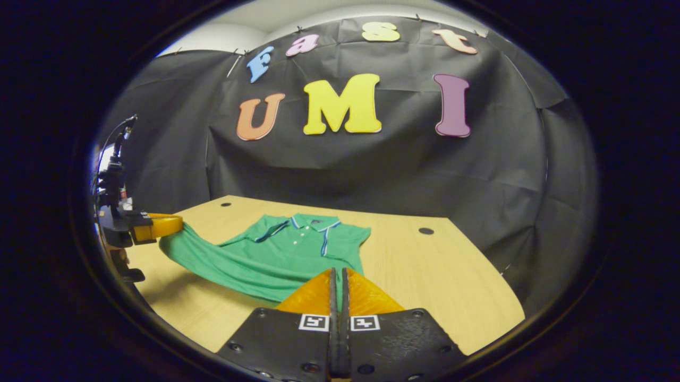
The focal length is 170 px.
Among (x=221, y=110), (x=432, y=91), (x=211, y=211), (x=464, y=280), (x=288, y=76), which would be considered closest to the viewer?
(x=464, y=280)

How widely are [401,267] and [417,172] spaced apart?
0.424 metres

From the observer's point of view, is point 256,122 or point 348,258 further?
point 256,122

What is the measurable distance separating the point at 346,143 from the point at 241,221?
0.517 m

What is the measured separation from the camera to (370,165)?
64.8 cm

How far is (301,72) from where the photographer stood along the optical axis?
611mm

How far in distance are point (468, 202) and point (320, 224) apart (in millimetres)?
575

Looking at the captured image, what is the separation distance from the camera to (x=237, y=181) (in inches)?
33.04

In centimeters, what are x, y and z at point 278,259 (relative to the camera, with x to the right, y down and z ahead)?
(-14.6, 16.4, 34.1)

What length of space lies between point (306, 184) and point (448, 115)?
0.681m

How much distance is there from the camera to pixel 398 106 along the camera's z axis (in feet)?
1.740

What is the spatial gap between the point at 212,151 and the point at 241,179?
32.7cm

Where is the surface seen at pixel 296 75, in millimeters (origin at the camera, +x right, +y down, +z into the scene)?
(-231, -694, 622)

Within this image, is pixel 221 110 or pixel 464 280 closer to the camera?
pixel 464 280

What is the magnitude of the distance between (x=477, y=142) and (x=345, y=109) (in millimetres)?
550

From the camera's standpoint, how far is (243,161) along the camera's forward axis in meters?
0.782

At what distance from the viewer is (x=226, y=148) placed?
778 millimetres

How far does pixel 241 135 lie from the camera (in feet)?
2.423

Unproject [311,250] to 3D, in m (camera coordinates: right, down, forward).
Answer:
(-0.076, 0.150, 0.390)

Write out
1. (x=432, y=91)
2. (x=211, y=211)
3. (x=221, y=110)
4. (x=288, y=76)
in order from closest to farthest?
(x=432, y=91)
(x=211, y=211)
(x=288, y=76)
(x=221, y=110)

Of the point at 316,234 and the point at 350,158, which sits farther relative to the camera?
the point at 350,158

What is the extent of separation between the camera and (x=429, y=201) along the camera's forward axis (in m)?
0.619

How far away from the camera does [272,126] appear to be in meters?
0.706
